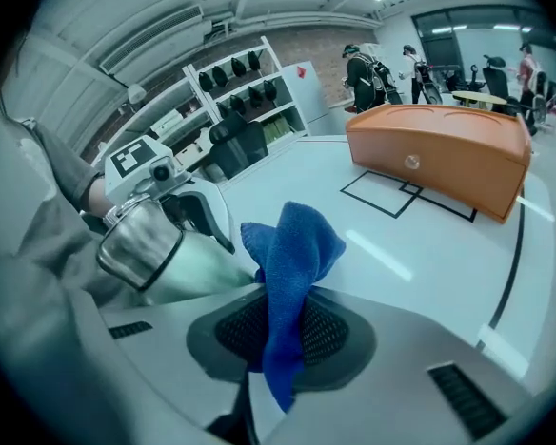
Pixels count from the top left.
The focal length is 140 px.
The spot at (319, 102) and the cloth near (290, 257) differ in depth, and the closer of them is the cloth near (290, 257).
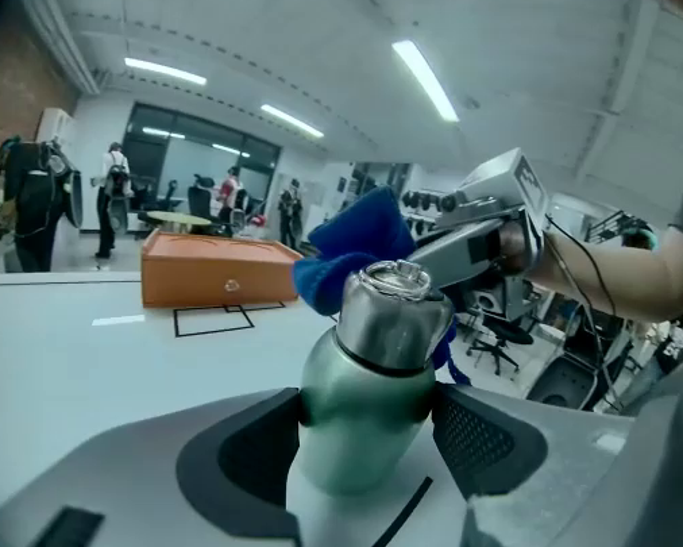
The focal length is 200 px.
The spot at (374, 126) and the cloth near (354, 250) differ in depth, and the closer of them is the cloth near (354, 250).
